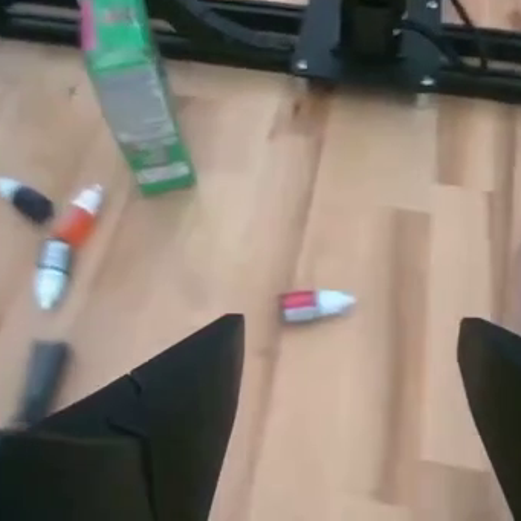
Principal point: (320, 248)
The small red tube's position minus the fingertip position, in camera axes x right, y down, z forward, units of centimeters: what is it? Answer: (-0.9, 1.7, 21.0)
